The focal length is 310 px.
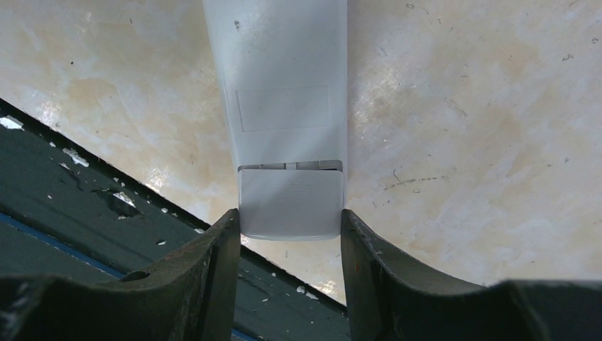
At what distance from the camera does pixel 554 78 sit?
0.14 metres

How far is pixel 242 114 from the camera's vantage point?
13.0 cm

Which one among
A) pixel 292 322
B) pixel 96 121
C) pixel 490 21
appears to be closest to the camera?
pixel 490 21

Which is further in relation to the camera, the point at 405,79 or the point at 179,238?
the point at 179,238

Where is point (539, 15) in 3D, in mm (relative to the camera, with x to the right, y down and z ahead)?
(101, -66, 128)

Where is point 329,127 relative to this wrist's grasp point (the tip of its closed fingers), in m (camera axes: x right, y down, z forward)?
(0.016, -0.040, -0.017)

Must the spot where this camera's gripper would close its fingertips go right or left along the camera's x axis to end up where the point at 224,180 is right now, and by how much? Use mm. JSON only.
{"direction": "left", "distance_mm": 37}

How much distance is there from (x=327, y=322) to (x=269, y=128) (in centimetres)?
15.6

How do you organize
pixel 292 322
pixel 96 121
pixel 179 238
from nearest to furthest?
pixel 96 121 < pixel 179 238 < pixel 292 322

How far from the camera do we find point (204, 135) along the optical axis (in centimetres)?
15.4

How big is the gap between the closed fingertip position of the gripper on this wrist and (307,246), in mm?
46

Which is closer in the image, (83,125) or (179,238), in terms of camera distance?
(83,125)

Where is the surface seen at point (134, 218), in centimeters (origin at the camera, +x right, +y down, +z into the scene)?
(-9.6, 2.6, 17.7)

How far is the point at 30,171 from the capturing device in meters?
0.16

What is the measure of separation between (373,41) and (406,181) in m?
0.07

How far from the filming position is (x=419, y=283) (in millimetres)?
65

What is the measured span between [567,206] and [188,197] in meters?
0.21

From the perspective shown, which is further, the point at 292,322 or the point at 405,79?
the point at 292,322

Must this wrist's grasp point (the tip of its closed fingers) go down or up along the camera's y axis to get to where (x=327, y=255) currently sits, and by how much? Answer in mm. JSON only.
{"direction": "down", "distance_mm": 31}

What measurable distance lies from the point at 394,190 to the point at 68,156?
6.84 inches

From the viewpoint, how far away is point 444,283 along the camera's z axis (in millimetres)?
65

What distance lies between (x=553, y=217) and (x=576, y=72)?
0.08 metres

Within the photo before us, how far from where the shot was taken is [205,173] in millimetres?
164

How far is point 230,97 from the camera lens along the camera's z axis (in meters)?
0.13

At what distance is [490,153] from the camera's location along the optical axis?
0.16 metres

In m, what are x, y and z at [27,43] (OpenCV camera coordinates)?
(-0.121, -0.057, 0.134)

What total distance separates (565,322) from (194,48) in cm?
14.5
